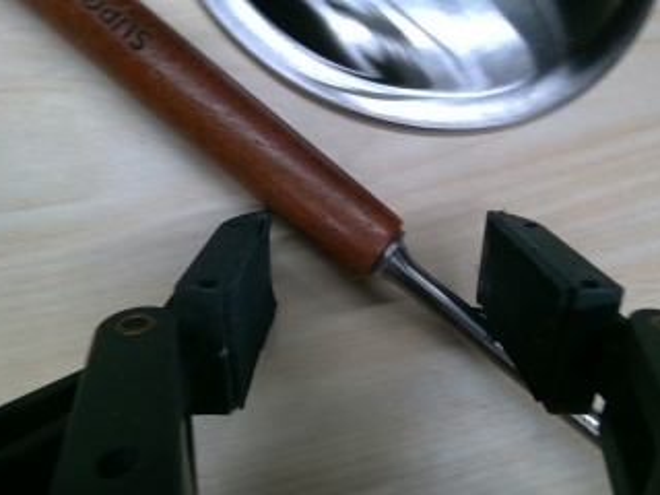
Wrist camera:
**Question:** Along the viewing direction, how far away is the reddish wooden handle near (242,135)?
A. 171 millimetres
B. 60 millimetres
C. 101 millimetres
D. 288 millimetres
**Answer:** C. 101 millimetres

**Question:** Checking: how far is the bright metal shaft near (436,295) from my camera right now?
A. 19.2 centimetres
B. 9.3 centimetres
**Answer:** B. 9.3 centimetres

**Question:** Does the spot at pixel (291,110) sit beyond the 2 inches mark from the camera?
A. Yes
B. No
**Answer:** A. Yes

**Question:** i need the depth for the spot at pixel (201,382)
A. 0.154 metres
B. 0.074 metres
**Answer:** B. 0.074 metres

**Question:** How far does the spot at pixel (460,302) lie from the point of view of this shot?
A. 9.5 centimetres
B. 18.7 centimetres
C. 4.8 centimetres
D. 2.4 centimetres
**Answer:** A. 9.5 centimetres

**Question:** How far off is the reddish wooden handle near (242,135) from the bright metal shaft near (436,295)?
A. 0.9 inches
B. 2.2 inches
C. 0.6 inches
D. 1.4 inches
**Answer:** B. 2.2 inches

